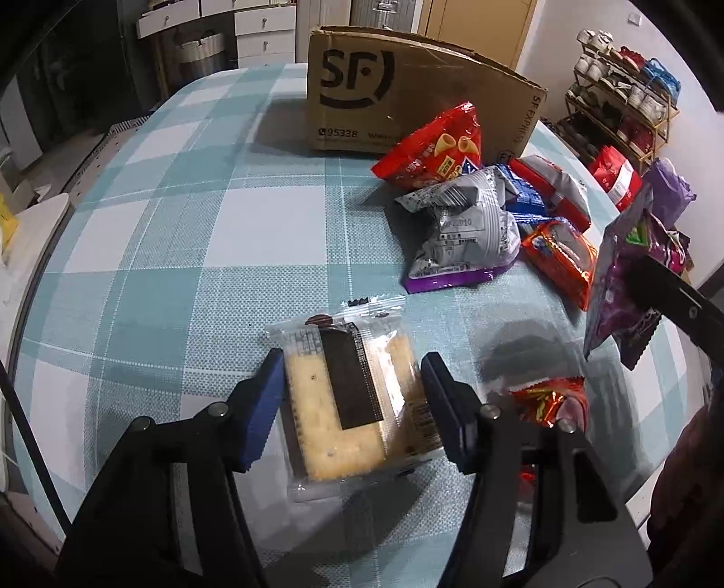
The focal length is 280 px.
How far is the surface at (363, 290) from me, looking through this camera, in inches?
6.0 in
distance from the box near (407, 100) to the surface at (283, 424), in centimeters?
22.4 cm
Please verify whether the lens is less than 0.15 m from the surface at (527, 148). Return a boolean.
false
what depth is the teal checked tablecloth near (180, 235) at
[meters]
0.160 m
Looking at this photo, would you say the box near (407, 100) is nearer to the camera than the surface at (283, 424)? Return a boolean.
false
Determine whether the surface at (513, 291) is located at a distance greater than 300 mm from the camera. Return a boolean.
false
